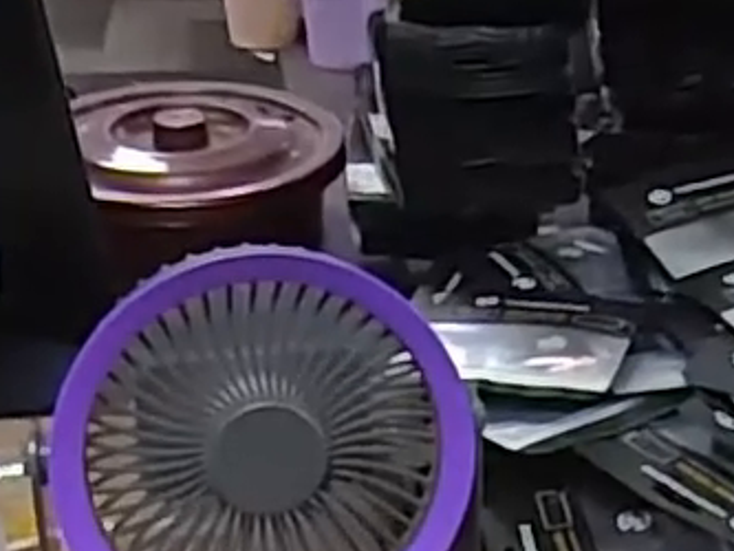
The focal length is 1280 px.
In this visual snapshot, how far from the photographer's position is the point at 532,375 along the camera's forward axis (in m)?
0.557

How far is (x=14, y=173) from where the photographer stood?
63.3cm

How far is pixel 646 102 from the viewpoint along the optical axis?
0.723m

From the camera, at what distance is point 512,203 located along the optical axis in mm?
728

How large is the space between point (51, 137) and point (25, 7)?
68 mm

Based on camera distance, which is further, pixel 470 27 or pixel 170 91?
pixel 170 91

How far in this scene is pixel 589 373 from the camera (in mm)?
556

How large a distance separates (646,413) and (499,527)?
7.9cm

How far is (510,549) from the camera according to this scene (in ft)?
1.662

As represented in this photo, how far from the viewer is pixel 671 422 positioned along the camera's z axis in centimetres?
52.6

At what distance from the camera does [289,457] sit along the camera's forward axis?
1.494 feet

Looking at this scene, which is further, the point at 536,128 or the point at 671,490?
the point at 536,128

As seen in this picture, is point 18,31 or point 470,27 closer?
point 18,31

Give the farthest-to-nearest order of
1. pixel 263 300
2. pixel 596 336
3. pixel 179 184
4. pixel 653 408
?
1. pixel 179 184
2. pixel 596 336
3. pixel 653 408
4. pixel 263 300

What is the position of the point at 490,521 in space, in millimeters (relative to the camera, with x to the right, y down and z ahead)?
(51, 102, 522)

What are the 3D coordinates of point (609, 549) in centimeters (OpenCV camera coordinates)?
(9.6, 10.9, 49.7)

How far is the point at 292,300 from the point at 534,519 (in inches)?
5.81

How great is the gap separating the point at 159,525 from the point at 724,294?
0.283 metres

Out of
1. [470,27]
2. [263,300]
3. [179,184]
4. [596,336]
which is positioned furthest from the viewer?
[179,184]

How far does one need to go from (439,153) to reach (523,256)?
0.253 ft

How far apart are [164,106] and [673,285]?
0.386 m

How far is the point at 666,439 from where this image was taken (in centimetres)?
52.4

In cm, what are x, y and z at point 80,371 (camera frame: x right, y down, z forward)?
(-9.7, 3.3, 43.9)
